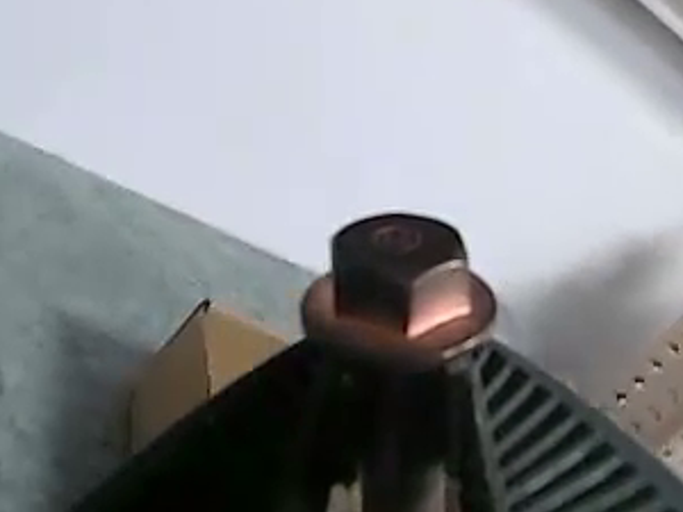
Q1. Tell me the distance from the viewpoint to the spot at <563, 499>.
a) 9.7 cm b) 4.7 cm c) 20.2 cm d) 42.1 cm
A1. a) 9.7 cm

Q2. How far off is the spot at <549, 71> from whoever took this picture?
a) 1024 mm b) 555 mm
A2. b) 555 mm

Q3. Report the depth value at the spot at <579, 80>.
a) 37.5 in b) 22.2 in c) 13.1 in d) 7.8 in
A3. b) 22.2 in

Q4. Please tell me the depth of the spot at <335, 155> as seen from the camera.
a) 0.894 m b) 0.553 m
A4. b) 0.553 m

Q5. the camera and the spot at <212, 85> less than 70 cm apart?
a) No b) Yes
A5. b) Yes

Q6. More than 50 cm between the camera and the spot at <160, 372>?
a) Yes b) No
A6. b) No

